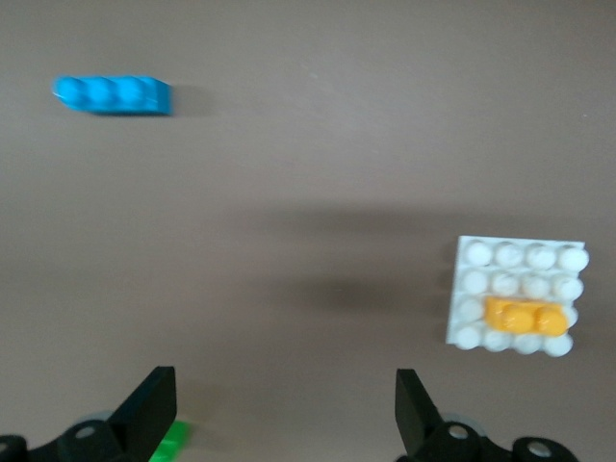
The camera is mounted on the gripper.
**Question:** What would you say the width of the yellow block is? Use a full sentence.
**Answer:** The span of the yellow block from edge to edge is 0.034 m.

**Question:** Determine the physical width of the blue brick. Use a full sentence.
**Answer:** To fit around the blue brick, the fingers should spread 0.036 m.

